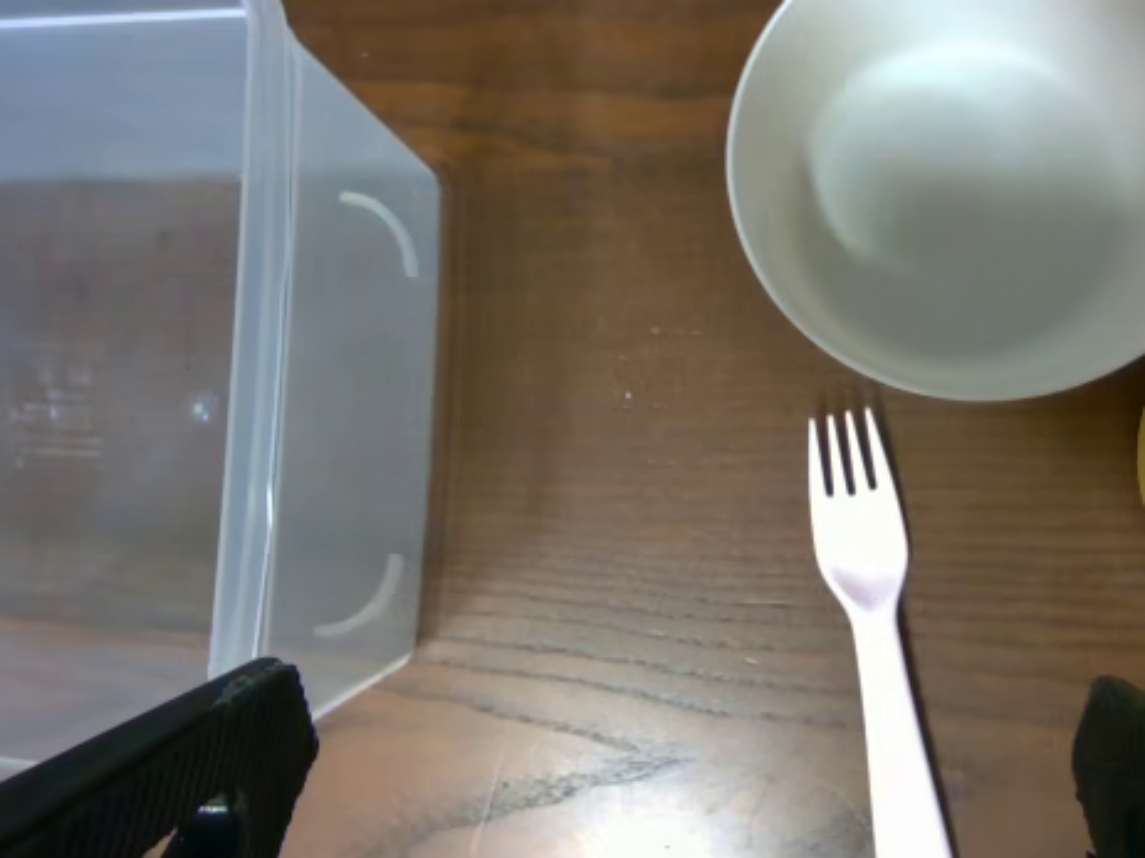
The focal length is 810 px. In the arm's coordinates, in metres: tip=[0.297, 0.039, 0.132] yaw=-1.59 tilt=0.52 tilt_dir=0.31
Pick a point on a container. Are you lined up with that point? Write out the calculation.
Container: pixel (169, 211)
Going straight down, the gripper lands at: (772, 590)
Gap right in the image ≈ -0.206 m
Gap up in the image ≈ 0.124 m
Image right, in the arm's axes = (cos(yaw), sin(yaw)) = (cos(-1.59), sin(-1.59)) = (-0.019, -1.000)
Image up, in the arm's axes = (-sin(yaw), cos(yaw)) = (1.000, -0.019)
Move = gap right × image right + gap up × image up = -0.206 × (-0.019, -1.000) + 0.124 × (1.000, -0.019) = (0.128, 0.204) m
Goal = tip + move = (0.297, 0.039) + (0.128, 0.204) = (0.425, 0.243) m
Distance to move = √(0.128² + 0.204²) = 0.241 m
Lined up (within 0.02 m)? 0.241 ≥ 0.02, so no
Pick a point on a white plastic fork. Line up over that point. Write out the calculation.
White plastic fork: pixel (861, 530)
Going straight down, the gripper lands at: (772, 590)
Gap right in the image ≈ 0.026 m
Gap up in the image ≈ 0.017 m
Image right, in the arm's axes = (cos(yaw), sin(yaw)) = (cos(-1.59), sin(-1.59)) = (-0.019, -1.000)
Image up, in the arm's axes = (-sin(yaw), cos(yaw)) = (1.000, -0.019)
Move = gap right × image right + gap up × image up = 0.026 × (-0.019, -1.000) + 0.017 × (1.000, -0.019) = (0.017, -0.026) m
Goal = tip + move = (0.297, 0.039) + (0.017, -0.026) = (0.314, 0.013) m
Distance to move = √(0.017² + (-0.026)²) = 0.031 m
Lined up before the move (within 0.02 m)? 0.031 ≥ 0.02, so no
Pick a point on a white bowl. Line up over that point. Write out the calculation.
White bowl: pixel (997, 157)
Going straight down, the gripper lands at: (772, 590)
Gap right in the image ≈ 0.065 m
Gap up in the image ≈ 0.123 m
Image right, in the arm's axes = (cos(yaw), sin(yaw)) = (cos(-1.59), sin(-1.59)) = (-0.019, -1.000)
Image up, in the arm's axes = (-sin(yaw), cos(yaw)) = (1.000, -0.019)
Move = gap right × image right + gap up × image up = 0.065 × (-0.019, -1.000) + 0.123 × (1.000, -0.019) = (0.122, -0.067) m
Goal = tip + move = (0.297, 0.039) + (0.122, -0.067) = (0.419, -0.028) m
Distance to move = √(0.122² + (-0.067)²) = 0.139 m
Lined up before the move (within 0.02 m)? 0.139 ≥ 0.02, so no
